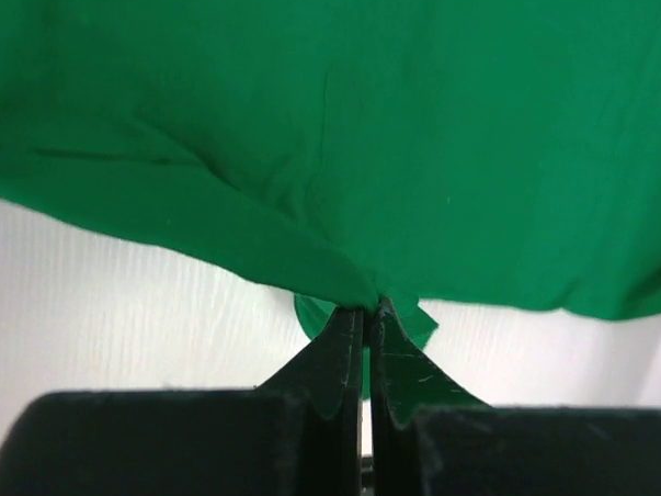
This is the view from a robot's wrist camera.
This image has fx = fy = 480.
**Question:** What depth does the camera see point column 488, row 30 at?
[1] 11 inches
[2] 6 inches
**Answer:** 1

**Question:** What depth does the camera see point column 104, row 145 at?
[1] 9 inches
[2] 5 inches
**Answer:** 1

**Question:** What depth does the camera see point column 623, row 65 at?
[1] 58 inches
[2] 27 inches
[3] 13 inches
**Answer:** 3

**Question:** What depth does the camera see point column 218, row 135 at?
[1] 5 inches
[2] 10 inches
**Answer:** 2

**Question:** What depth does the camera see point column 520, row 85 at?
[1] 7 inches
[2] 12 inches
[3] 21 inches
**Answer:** 2

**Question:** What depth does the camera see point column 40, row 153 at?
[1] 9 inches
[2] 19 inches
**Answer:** 1

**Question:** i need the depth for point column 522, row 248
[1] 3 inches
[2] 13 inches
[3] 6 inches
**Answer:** 2

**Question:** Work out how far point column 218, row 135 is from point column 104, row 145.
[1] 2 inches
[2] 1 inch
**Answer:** 1

